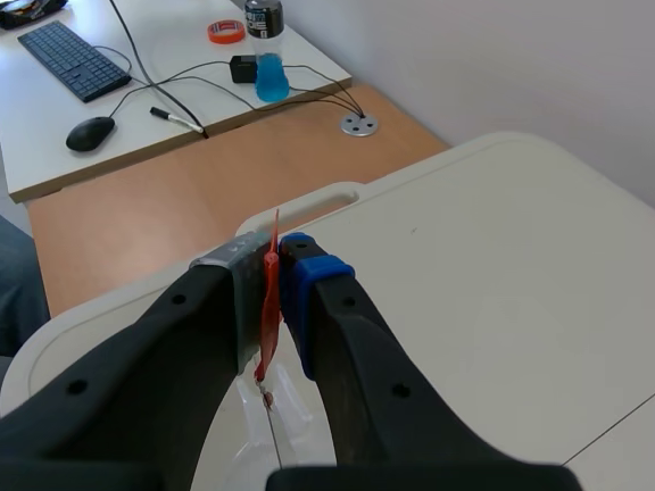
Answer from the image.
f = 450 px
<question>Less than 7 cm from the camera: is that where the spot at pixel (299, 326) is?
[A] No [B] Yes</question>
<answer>[A]</answer>
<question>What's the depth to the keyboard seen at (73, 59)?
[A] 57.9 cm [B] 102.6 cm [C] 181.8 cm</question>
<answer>[B]</answer>
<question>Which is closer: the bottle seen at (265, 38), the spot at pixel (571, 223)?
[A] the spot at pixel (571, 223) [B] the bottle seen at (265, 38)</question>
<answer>[A]</answer>
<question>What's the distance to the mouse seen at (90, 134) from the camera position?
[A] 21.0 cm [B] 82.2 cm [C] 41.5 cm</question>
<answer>[B]</answer>
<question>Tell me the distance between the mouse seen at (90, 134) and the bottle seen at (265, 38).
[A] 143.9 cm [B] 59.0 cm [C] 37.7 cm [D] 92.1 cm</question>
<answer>[C]</answer>
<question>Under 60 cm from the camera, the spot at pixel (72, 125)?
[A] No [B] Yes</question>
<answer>[A]</answer>
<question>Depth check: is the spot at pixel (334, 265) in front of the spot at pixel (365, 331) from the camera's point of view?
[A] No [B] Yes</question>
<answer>[A]</answer>
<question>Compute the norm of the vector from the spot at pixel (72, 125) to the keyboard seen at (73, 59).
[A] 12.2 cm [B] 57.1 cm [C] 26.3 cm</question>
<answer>[C]</answer>
